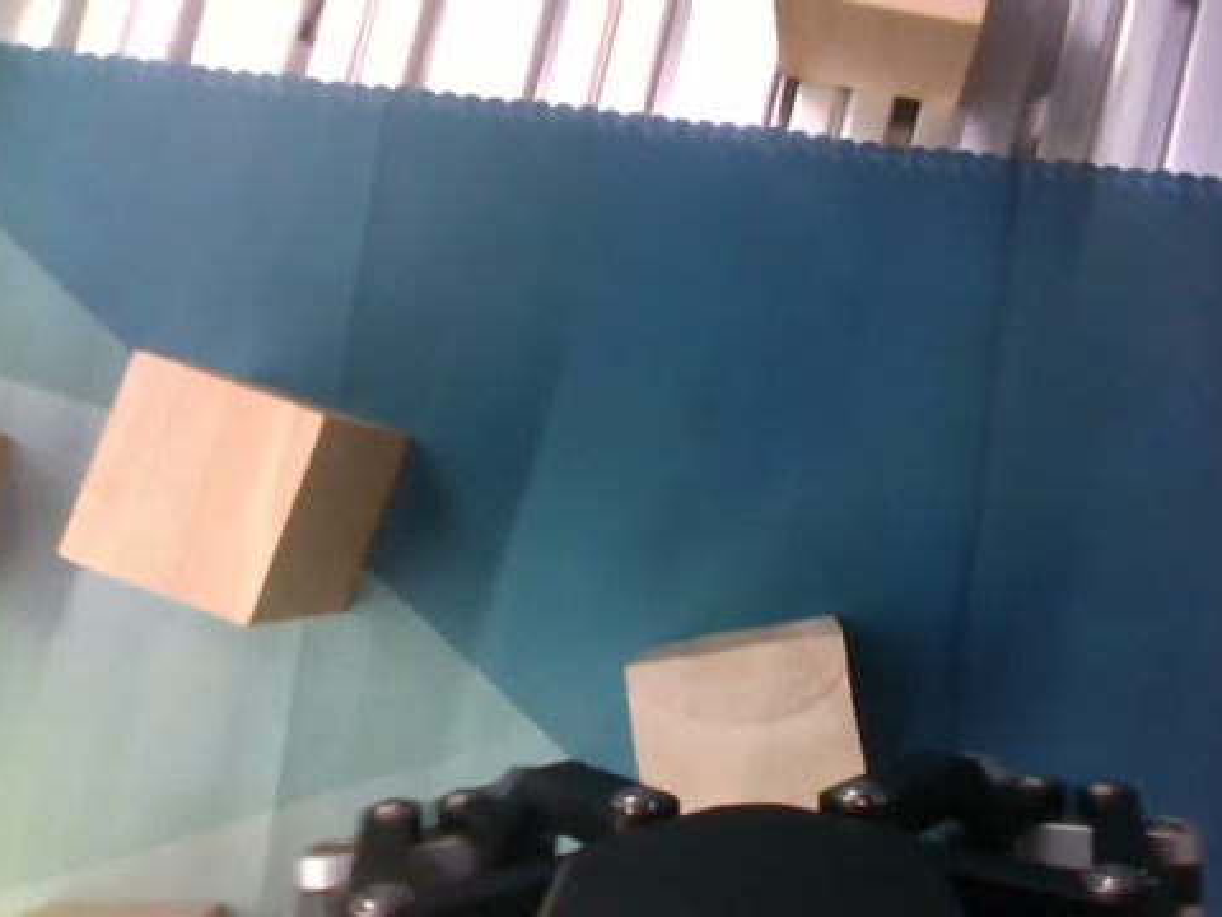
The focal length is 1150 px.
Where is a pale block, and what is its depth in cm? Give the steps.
Location: (894, 47)
Opposite edges: (780, 52), (973, 52)
Size in pixels = 973 − 780 = 193 px
True size ≈ 6.0 cm
Distance = focal length × true size ÷ size in pixels = 1150 × 6.0 ÷ 193 = 35.8 cm
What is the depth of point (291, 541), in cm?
31.6
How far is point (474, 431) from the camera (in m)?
0.37
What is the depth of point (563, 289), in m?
0.37
